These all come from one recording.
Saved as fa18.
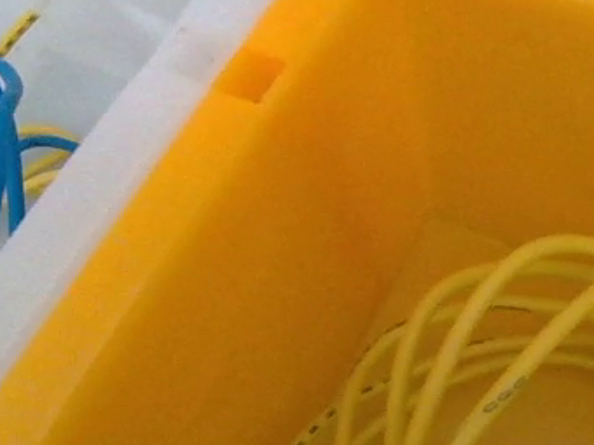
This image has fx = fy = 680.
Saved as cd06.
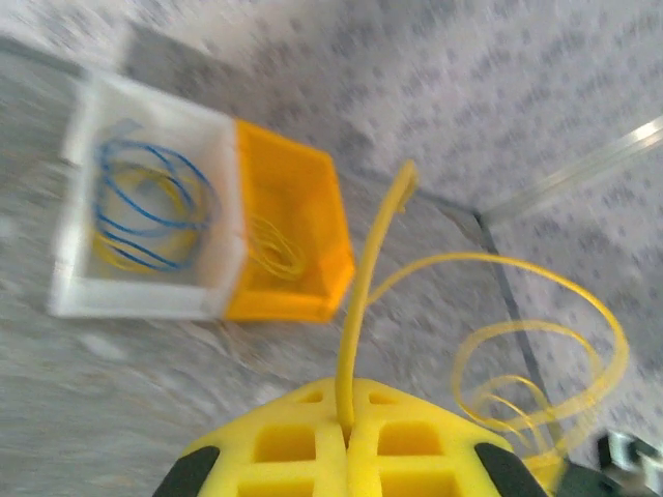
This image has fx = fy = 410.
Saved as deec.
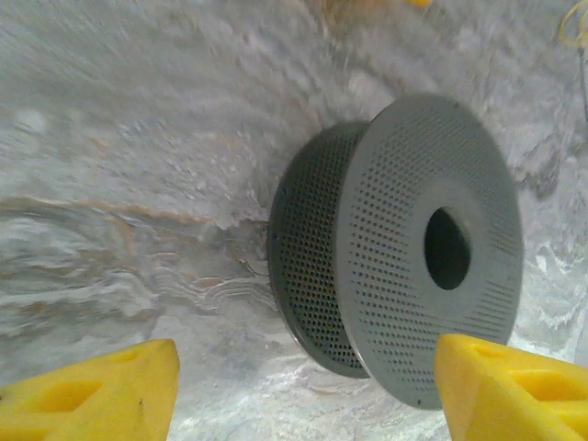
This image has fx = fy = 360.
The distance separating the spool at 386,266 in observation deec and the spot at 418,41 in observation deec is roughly 0.248 m.
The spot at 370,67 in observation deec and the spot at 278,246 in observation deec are 0.172 m apart.
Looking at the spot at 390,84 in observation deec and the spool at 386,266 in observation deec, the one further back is the spot at 390,84 in observation deec.
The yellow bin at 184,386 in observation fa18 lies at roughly 0.087 m from the camera.
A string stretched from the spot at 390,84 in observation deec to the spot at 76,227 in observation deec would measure 0.261 m.
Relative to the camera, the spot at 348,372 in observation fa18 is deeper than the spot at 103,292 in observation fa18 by 0.062 m.
